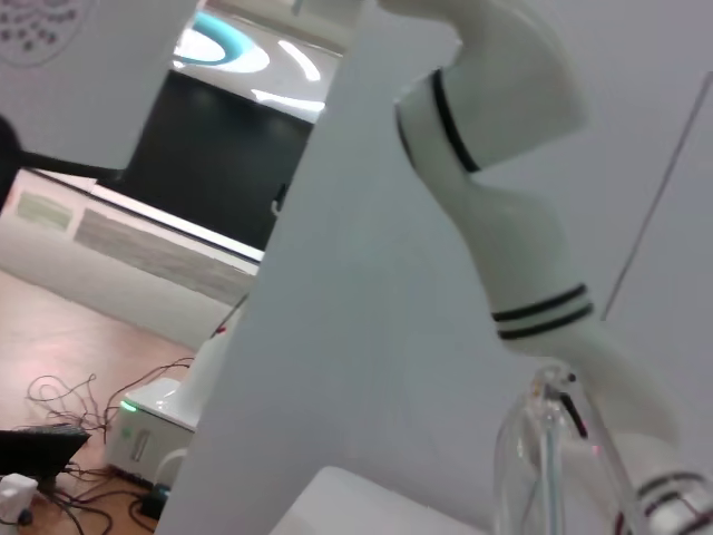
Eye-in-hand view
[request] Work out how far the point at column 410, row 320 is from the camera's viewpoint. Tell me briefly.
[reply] Roughly 72 centimeters from the viewpoint.
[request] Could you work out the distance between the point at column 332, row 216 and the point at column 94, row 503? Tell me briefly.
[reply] Straight line: 124 centimeters.
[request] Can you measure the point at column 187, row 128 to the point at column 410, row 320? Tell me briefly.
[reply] Around 292 centimeters.
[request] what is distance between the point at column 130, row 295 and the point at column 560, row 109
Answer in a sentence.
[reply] The distance is about 287 centimeters.
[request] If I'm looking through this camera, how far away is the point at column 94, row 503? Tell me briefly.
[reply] Maybe 162 centimeters.
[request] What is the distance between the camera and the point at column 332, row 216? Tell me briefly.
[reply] Depth: 73 centimeters.
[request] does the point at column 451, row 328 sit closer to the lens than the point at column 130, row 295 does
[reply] yep
